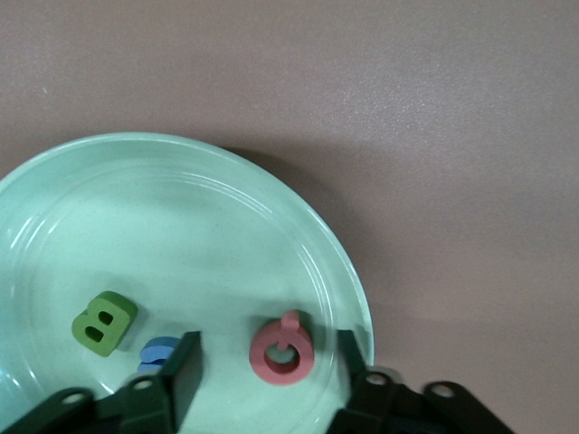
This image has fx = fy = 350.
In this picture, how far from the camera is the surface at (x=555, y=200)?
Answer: 16.0 cm
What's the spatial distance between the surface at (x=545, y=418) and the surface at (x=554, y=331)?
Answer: 5.0 cm
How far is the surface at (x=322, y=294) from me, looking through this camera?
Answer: 16.9 cm
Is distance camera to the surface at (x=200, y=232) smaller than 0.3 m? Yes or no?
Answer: yes
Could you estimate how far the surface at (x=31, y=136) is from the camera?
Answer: 16.8 cm
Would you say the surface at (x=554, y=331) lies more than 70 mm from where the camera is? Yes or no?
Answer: yes
